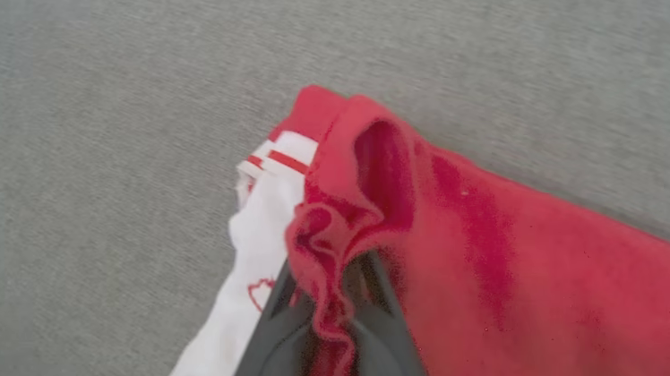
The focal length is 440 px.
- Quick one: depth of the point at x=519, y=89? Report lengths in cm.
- That's 17.9 cm.
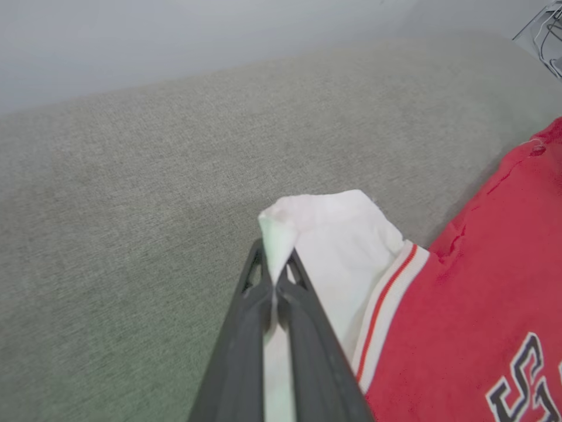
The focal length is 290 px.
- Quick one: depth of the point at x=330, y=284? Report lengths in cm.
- That's 17.3 cm.
